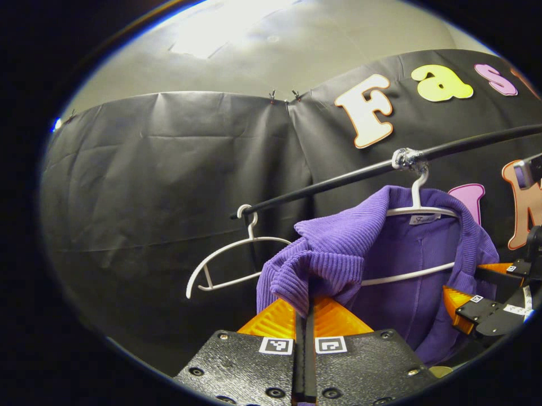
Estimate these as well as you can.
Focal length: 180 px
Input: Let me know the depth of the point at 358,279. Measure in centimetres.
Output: 10.4 cm
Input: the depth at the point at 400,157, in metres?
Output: 0.177 m
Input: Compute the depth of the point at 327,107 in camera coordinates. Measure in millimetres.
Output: 667 mm
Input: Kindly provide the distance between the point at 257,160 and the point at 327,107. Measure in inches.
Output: 16.4 in
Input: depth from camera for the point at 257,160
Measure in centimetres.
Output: 64.2 cm
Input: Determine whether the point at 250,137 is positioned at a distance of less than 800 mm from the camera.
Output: yes
